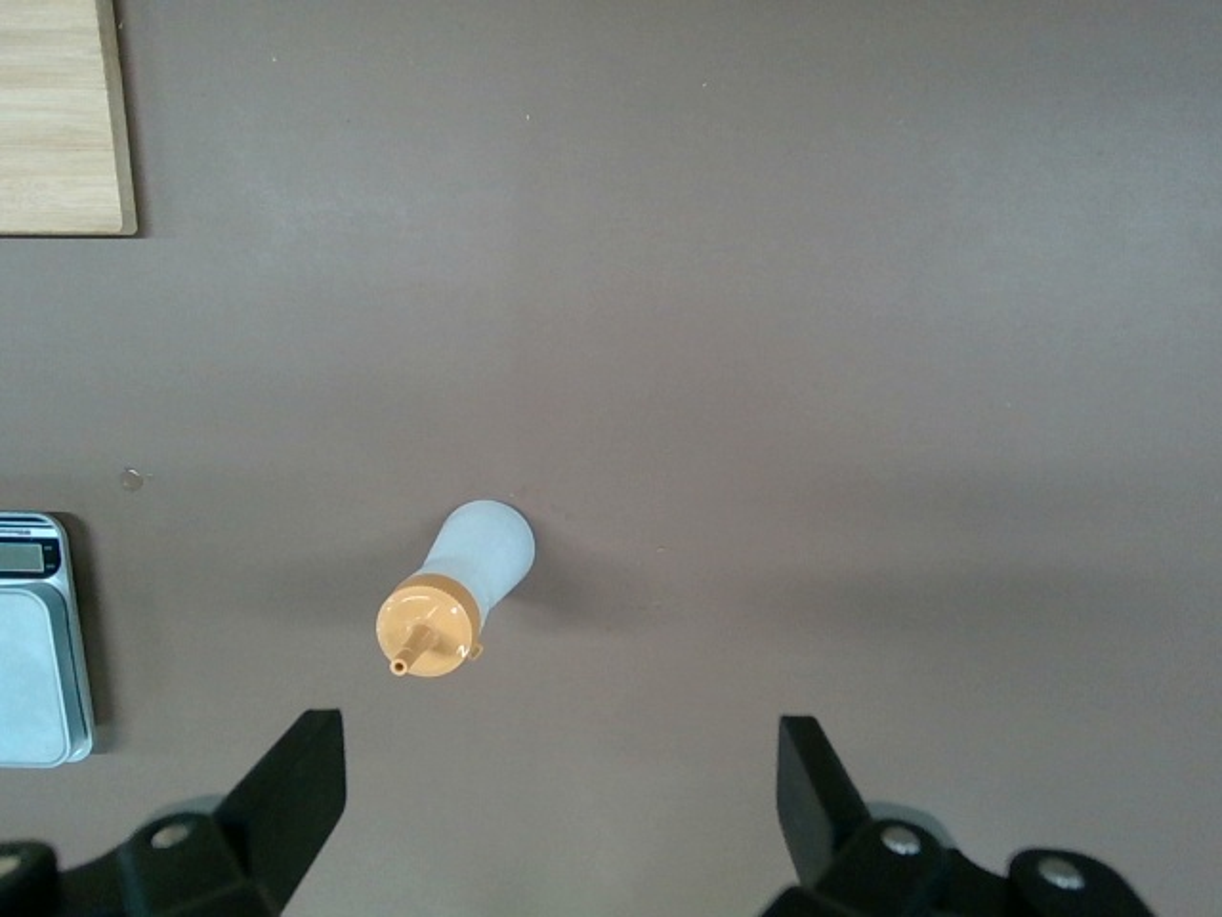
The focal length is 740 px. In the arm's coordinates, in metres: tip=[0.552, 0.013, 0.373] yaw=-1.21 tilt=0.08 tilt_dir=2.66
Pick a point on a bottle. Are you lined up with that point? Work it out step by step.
Bottle: at (430, 621)
Going straight down, the gripper lands at: (624, 458)
Gap right in the image ≈ -0.098 m
Gap up in the image ≈ -0.061 m
Image right, in the arm's axes = (cos(yaw), sin(yaw)) = (cos(-1.21), sin(-1.21)) = (0.353, -0.936)
Image up, in the arm's axes = (-sin(yaw), cos(yaw)) = (0.936, 0.353)
Move = gap right · image right + gap up · image up = -0.098 · (0.353, -0.936) + (-0.061) · (0.936, 0.353) = (-0.092, 0.070) m
New position = tip + move = (0.552, 0.013) + (-0.092, 0.070) = (0.460, 0.083) m
Length of the move = √((-0.092)² + 0.070²) = 0.116 m
Lined up (within 0.02 m)? 0.116 ≥ 0.02, so no
